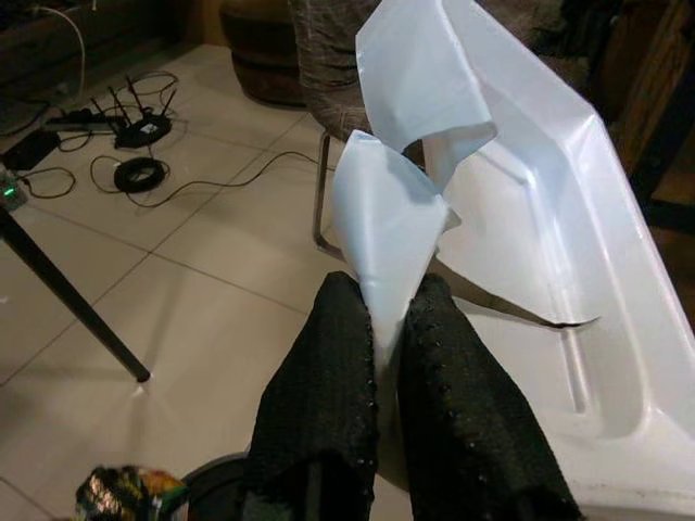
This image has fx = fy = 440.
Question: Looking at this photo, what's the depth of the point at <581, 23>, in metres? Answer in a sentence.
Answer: The range from the camera to the point at <581, 23> is 1.060 m.

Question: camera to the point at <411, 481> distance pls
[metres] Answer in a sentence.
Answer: The point at <411, 481> sits 0.066 m from the camera.

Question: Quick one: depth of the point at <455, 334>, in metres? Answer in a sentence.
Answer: The point at <455, 334> lies at roughly 0.067 m from the camera.

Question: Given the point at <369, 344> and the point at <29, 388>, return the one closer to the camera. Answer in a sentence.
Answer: Weighing the point at <369, 344> against the point at <29, 388> for camera distance, the nearer is the point at <369, 344>.

